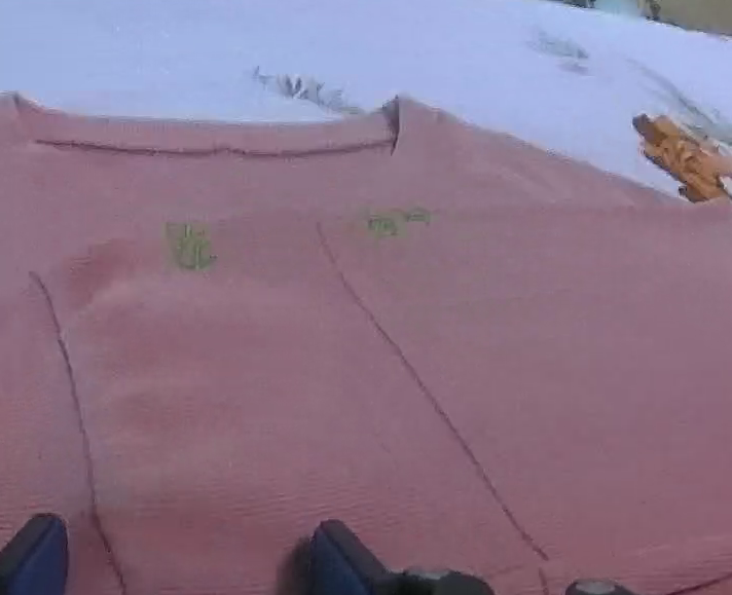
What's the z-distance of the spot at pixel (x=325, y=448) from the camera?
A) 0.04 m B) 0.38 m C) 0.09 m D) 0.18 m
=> D
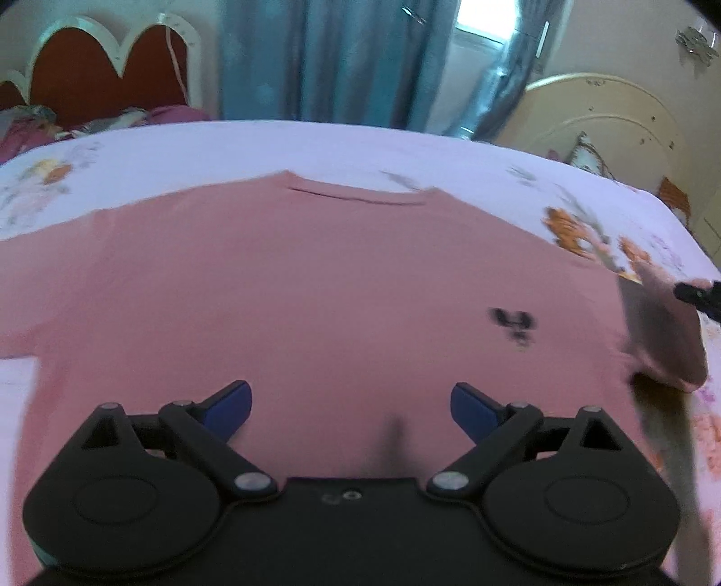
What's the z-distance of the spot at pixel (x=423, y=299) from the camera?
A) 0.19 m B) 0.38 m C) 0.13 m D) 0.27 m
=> D
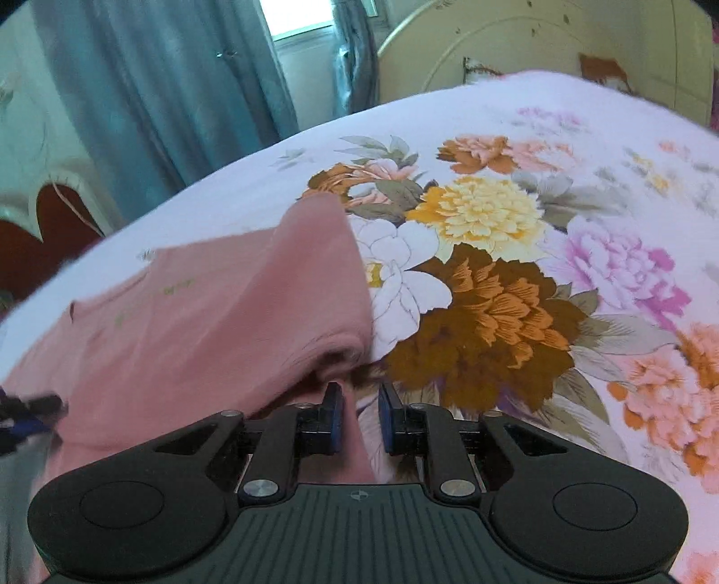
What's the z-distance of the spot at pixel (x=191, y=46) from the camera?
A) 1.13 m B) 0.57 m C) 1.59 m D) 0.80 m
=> D
